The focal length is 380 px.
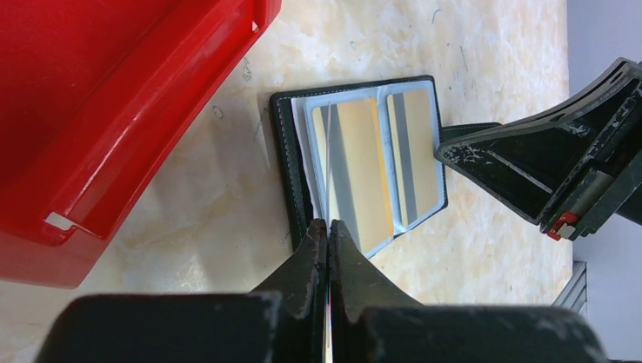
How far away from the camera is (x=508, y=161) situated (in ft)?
0.78

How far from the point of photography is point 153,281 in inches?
5.78

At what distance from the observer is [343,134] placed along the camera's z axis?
20.1 cm

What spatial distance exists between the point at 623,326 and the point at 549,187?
2.123 feet

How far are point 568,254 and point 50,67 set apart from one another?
70.2cm

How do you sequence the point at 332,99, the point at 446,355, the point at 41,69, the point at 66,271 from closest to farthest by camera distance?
the point at 446,355 → the point at 66,271 → the point at 41,69 → the point at 332,99

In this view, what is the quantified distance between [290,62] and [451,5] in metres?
0.19

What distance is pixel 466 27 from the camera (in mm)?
329

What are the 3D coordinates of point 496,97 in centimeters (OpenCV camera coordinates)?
(17.9, -8.6, 37.8)

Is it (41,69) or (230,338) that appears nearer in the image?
(230,338)

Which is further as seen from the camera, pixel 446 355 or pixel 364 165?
pixel 364 165

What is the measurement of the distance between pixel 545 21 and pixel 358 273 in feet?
1.82

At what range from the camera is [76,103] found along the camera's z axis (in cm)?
12.7

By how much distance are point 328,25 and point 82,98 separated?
132 millimetres

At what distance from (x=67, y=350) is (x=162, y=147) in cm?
9.2

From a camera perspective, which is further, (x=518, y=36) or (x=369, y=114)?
(x=518, y=36)

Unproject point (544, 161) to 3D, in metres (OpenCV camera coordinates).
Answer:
(0.136, -0.012, 0.224)

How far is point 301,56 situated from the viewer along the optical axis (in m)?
0.20

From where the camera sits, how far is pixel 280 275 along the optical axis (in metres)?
0.09

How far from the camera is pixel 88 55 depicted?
0.13m

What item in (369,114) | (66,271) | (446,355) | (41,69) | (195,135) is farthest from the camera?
(369,114)

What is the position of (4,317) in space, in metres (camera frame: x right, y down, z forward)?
(-0.097, 0.042, 0.116)

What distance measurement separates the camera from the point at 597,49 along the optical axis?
59.2 cm
